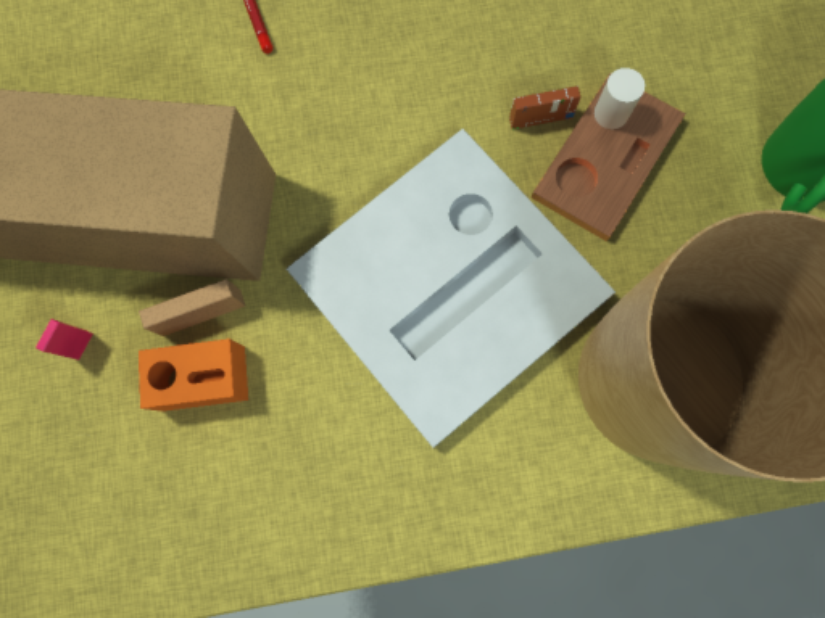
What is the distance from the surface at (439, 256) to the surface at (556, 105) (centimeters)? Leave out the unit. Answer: 15
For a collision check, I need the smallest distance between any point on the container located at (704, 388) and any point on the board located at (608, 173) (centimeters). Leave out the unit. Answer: 5
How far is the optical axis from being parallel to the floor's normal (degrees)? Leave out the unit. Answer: 12
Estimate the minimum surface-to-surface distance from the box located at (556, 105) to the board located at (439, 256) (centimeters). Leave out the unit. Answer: 4
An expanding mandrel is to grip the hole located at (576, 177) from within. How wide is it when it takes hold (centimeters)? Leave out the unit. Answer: 3
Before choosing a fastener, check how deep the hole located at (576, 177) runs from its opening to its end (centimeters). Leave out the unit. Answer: 1
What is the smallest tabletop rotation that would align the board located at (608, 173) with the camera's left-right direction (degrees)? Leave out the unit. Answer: 57
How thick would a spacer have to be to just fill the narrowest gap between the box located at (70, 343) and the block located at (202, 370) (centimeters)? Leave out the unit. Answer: 6
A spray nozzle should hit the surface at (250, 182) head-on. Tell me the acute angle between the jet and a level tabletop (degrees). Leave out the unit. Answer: 0
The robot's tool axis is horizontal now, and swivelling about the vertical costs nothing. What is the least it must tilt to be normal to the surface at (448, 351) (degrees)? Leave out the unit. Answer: 90
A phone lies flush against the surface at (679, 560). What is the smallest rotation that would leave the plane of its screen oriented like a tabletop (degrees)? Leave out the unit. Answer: 0
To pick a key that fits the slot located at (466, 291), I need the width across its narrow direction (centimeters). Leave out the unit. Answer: 3
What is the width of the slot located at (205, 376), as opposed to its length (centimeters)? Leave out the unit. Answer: 1
